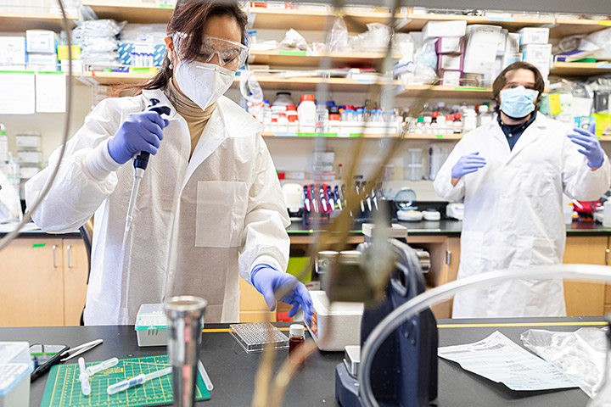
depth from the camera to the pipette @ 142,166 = 1354 millimetres
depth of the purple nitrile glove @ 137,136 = 1331 millimetres
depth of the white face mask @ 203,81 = 1497 millimetres
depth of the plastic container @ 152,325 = 1280 millimetres
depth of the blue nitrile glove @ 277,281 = 1347 millimetres
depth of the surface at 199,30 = 1424 millimetres
